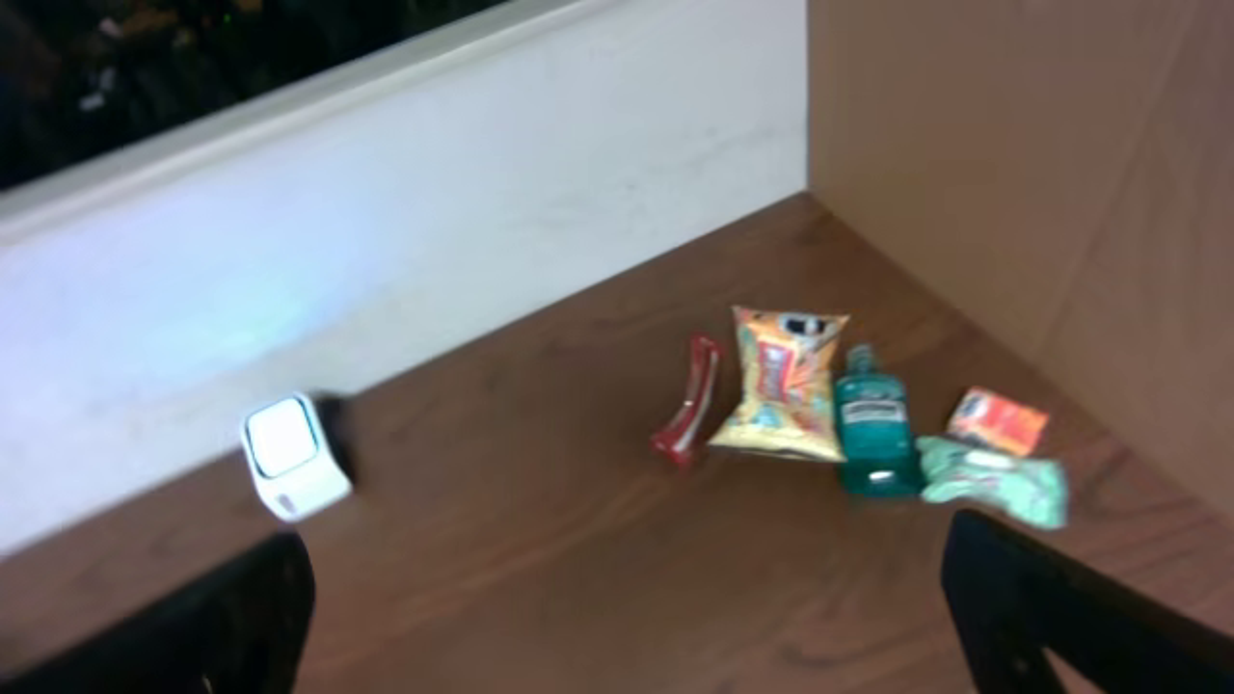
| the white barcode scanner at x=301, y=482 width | 93 mm |
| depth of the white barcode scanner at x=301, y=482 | 698 mm |
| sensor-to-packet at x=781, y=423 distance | 650 mm |
